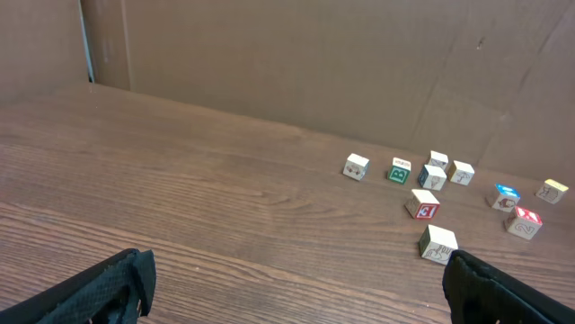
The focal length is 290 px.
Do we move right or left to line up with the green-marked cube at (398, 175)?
My answer: right.

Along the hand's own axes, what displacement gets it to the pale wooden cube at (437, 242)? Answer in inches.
In the end effector's own frame, reaching the pale wooden cube at (437, 242) takes a move of 7 inches to the right, 6 inches down and 7 inches forward.

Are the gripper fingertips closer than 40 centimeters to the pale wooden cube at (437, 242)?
Yes.

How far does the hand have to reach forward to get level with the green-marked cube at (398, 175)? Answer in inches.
About 14 inches along the axis.

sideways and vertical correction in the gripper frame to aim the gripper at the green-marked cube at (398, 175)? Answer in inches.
It's 7 inches to the right and 6 inches down.

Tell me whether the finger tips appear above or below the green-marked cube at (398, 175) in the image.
In the image, the finger tips are below the green-marked cube at (398, 175).

